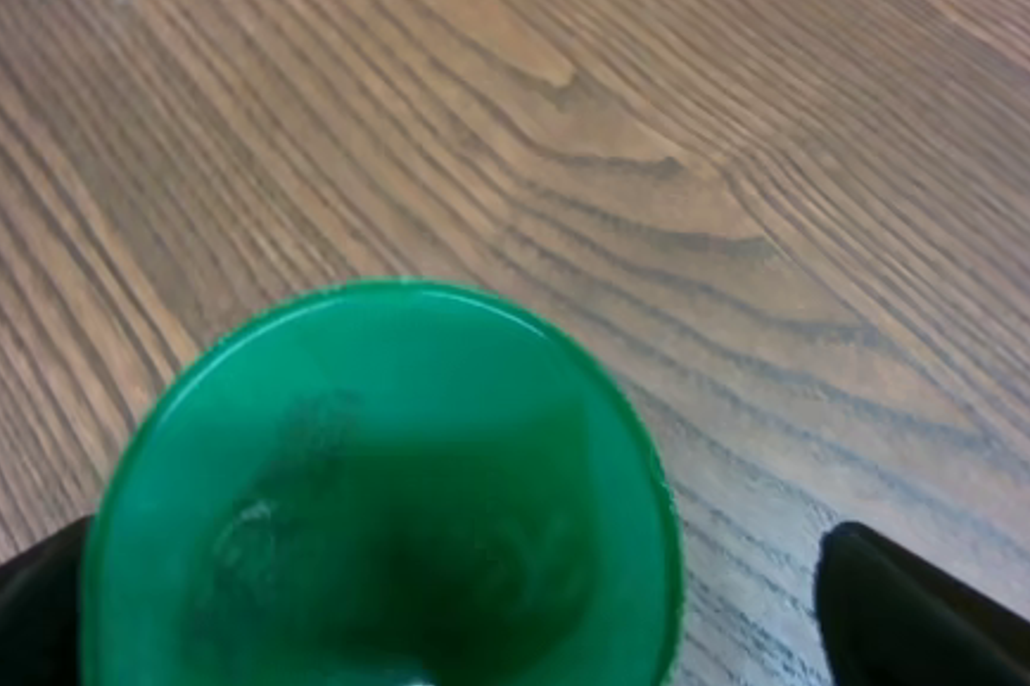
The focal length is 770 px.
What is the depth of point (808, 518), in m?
0.161
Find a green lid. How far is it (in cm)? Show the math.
Position in the image: (385, 540)
Edge pixels: (105, 493), (668, 493)
Size in pixels = 668 - 105 = 563 px
True size ≈ 5.7 cm
Distance = focal length · true size / size in pixels = 770 · 5.7 / 563 = 7.8 cm
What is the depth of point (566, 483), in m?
0.081
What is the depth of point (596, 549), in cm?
7.9
